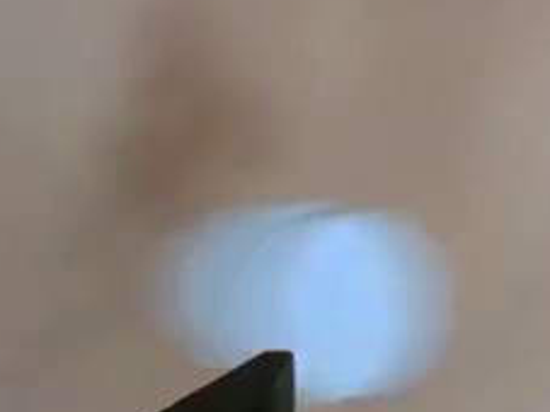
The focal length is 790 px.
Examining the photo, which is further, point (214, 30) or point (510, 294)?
point (510, 294)

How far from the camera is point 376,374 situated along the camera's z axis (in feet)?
0.731

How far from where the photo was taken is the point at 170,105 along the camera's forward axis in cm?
20.5

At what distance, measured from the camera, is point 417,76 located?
0.749 ft

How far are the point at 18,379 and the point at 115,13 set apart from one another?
0.090m

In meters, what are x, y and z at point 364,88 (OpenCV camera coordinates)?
(0.026, -0.033, 0.223)

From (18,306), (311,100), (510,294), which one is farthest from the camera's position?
(510,294)

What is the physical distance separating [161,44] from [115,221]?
46 mm

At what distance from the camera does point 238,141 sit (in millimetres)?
211

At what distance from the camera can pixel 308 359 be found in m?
0.216

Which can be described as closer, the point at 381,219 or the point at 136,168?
the point at 136,168

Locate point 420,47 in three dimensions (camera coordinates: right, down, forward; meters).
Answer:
(0.043, -0.046, 0.229)

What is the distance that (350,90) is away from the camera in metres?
0.221

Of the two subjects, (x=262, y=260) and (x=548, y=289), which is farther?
(x=548, y=289)

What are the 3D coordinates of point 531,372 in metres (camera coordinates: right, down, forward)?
(0.082, 0.053, 0.241)

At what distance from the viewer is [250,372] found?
10.1 centimetres

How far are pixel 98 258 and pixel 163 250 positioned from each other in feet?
0.052

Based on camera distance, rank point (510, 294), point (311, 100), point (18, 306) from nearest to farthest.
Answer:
point (18, 306), point (311, 100), point (510, 294)

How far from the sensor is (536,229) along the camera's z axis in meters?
0.242

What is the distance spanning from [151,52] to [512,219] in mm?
118

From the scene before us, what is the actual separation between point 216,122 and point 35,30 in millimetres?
47

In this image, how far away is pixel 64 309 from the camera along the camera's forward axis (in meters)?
0.196

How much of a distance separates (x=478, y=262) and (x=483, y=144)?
0.120ft
